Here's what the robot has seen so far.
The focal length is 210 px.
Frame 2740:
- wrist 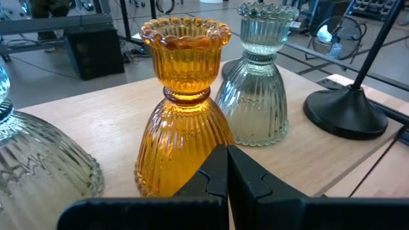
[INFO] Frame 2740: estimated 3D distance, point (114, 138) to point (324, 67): 3.3 m
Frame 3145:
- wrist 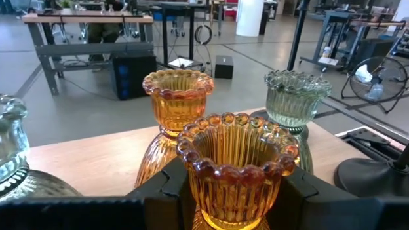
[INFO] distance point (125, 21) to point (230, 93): 1.5 m
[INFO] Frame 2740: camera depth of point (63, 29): 2.3 m
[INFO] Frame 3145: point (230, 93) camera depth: 2.7 m
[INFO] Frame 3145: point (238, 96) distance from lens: 2.7 m
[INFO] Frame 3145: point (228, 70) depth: 3.2 m
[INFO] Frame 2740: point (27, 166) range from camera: 0.1 m
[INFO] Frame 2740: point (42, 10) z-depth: 2.5 m
